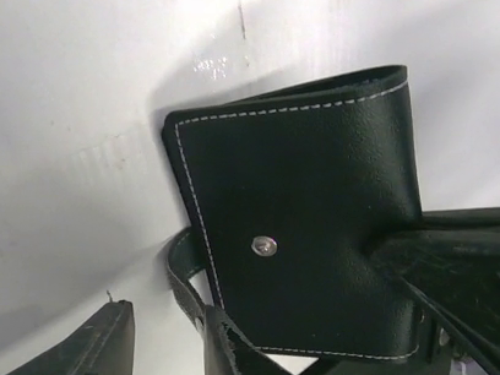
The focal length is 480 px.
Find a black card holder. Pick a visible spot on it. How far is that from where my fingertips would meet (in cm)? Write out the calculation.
Where the fingertips would meet: at (166, 310), depth ≈ 15.0 cm
Black card holder: at (303, 170), depth ≈ 14.9 cm
Forward = object depth - fingertip depth = 14.9 - 15.0 = -0.1 cm
Right of the fingertips ≈ 4.2 cm
Down from the fingertips ≈ -4.3 cm
Total distance = √(forward² + right² + down²) = √((-0.1)² + 4.2² + (-4.3)²) = 6.0 cm
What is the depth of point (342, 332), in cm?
17.8
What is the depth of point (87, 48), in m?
0.138
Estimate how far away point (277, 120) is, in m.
0.142
